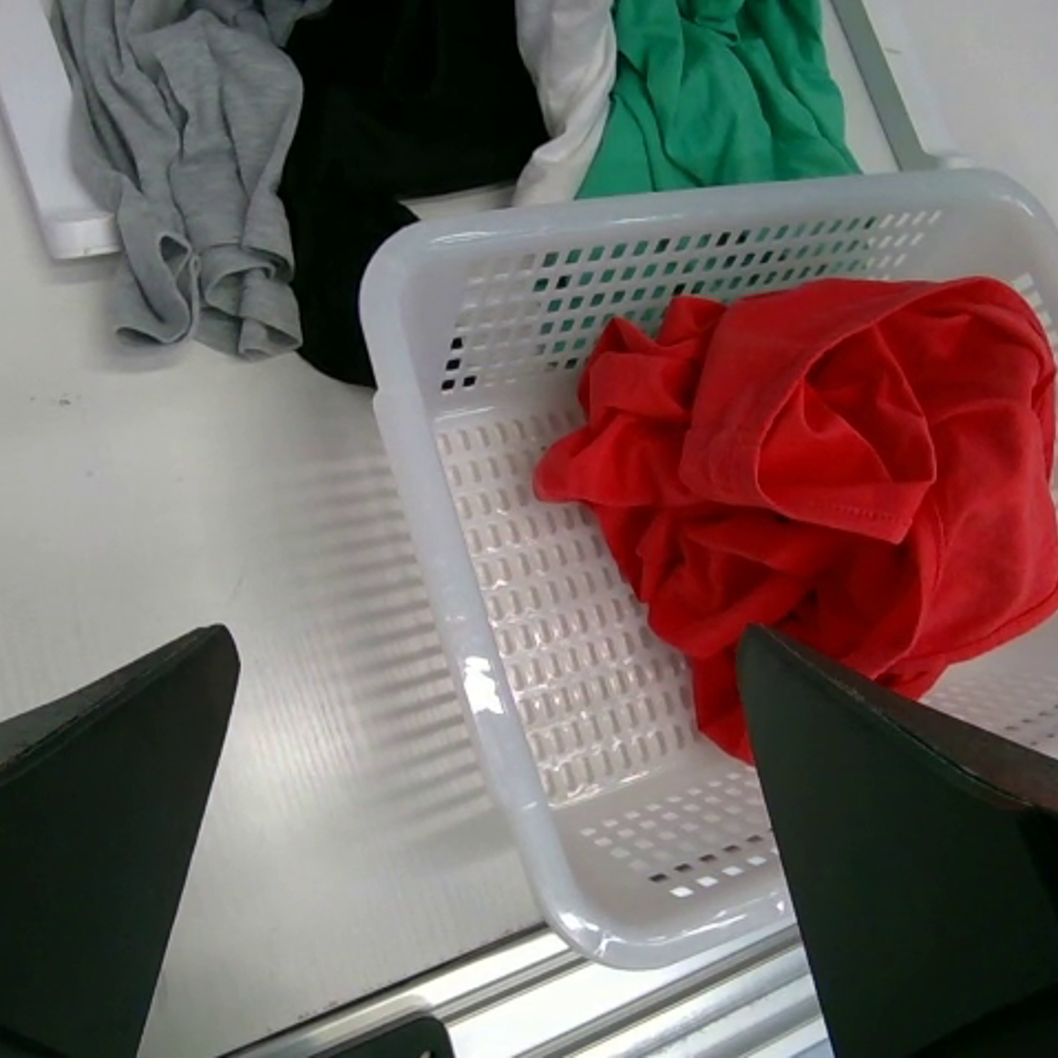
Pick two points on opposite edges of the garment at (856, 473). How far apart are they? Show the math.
Actual size ≈ 19.1 cm
Edges: (618, 562), (1053, 401)
Size in the image = √((1053 - 618)² + (562 - 401)²) = 464 px
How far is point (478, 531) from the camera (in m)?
0.398
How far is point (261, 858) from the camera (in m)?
0.339
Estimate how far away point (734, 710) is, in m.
0.384
